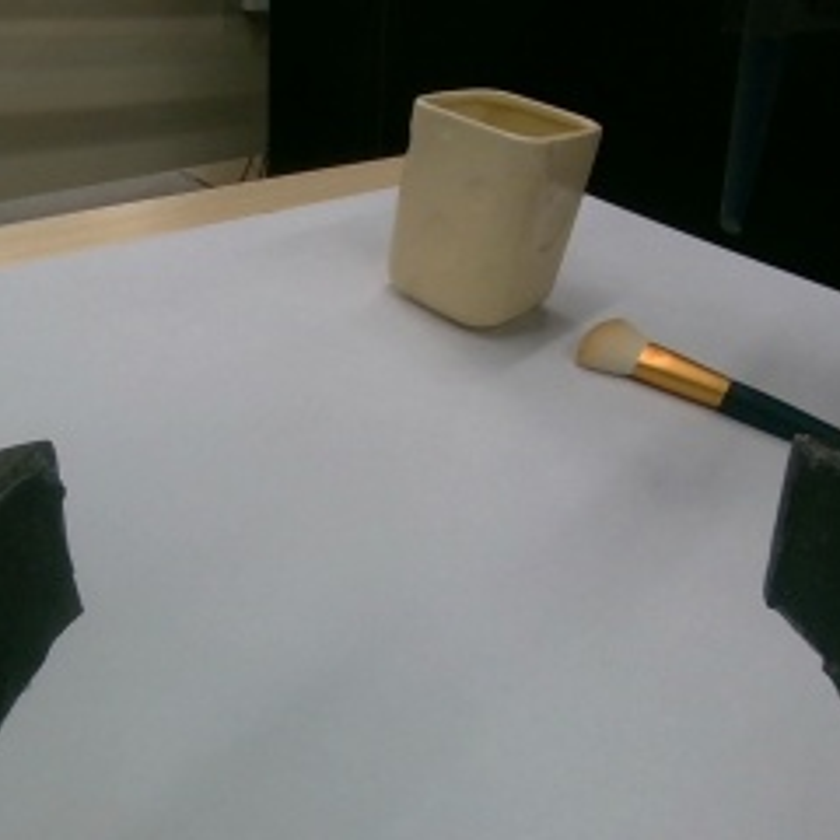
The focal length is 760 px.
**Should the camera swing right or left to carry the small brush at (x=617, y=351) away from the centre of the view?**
left

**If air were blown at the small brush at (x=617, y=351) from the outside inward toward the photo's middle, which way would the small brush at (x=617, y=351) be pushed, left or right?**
left

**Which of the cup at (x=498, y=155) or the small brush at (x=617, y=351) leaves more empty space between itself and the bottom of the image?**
the cup

